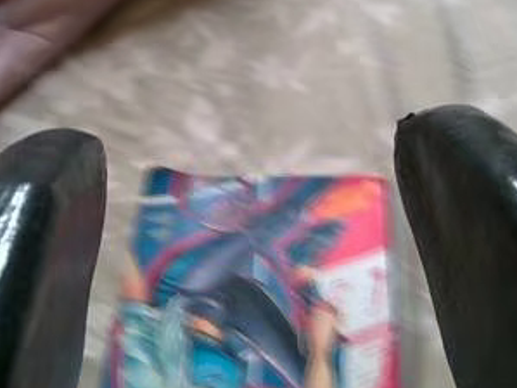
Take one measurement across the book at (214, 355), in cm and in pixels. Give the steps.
Actual size ≈ 15.1 cm
Opposite edges: (106, 355), (398, 355)
Apparent size = 398 - 106 = 292 px
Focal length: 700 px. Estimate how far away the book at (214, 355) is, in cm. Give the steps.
Depth = focal length · actual size / apparent size = 700 · 15.1 / 292 = 36.2 cm
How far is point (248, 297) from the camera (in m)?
0.384
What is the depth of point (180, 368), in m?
0.359
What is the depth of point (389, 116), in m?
0.479
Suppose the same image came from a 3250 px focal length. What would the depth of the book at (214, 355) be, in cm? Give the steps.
Depth = focal length · actual size / apparent size = 3250 · 15.1 / 292 = 168.1 cm
